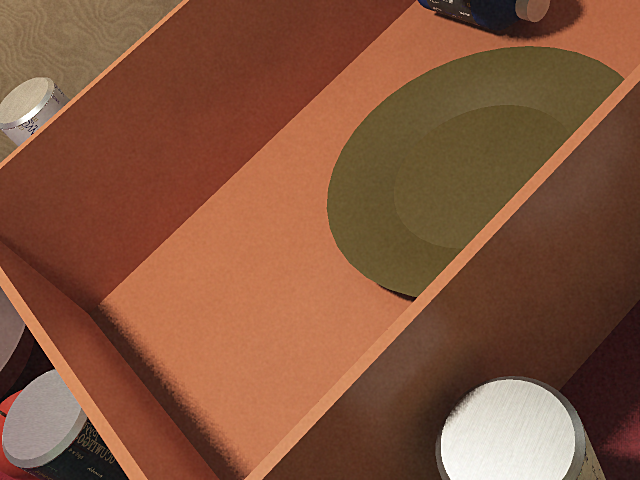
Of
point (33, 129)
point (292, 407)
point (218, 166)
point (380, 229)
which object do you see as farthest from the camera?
point (33, 129)

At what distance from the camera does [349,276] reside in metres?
0.633

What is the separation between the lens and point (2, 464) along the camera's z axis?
0.604 m

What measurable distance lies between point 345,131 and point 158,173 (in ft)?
0.585

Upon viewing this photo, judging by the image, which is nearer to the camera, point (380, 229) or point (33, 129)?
point (380, 229)

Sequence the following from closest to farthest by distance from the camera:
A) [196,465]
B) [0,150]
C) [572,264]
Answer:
[572,264] < [196,465] < [0,150]

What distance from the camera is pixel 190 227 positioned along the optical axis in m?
0.753

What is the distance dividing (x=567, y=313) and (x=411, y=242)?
6.84 inches

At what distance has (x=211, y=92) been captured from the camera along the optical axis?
0.717m

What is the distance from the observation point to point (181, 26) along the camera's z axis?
67.1 cm

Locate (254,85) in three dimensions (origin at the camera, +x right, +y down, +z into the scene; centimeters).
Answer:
(-6.2, -14.6, 74.2)

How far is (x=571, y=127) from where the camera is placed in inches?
24.44

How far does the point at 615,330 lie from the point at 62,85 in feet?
3.350

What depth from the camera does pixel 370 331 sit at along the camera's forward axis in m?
0.592

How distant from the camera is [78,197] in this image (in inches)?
26.87

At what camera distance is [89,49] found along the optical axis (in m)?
1.240

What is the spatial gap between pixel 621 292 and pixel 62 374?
1.138ft

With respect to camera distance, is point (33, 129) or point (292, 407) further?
point (33, 129)

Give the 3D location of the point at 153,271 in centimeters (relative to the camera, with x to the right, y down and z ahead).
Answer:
(-15.6, 3.0, 73.8)

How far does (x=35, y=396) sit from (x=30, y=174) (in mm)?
197

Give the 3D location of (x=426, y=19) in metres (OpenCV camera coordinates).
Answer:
(0.107, -0.222, 0.791)

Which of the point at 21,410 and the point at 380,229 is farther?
the point at 380,229

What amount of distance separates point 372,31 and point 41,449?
51.0cm
